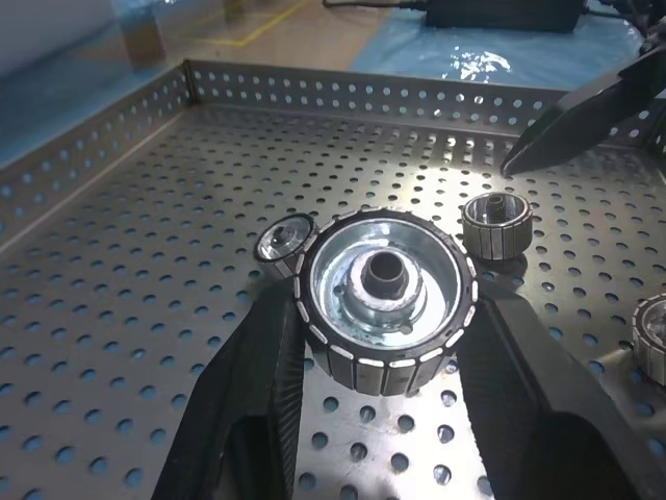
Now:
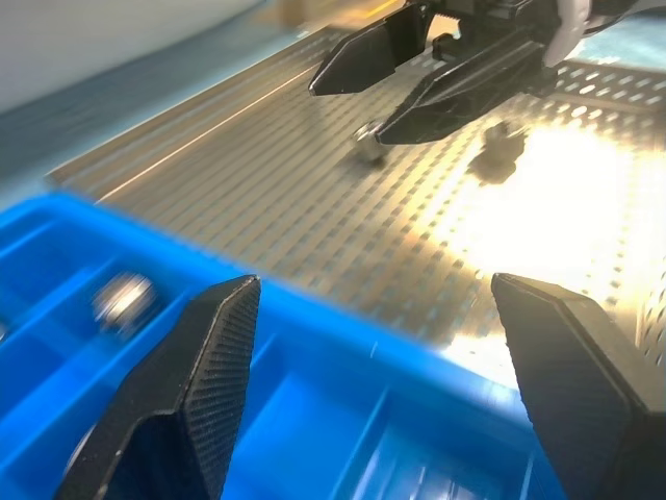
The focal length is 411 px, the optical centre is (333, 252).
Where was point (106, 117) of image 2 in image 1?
out of view
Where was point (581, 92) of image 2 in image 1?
hidden
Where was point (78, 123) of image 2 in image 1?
out of view
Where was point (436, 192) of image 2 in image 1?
hidden
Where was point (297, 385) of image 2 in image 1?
out of view
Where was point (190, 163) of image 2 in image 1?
out of view
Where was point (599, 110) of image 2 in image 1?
hidden
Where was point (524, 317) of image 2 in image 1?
on the gripper
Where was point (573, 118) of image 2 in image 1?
hidden
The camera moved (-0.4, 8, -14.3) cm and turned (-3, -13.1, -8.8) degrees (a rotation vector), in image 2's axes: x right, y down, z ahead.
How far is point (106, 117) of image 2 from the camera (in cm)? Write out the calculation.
Same point in image 1: out of view, so can't triangulate
Estimated depth ≈ 47.3 cm
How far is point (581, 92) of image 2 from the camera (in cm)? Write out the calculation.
Same point in image 1: hidden, so can't triangulate
Estimated depth ≈ 42.6 cm
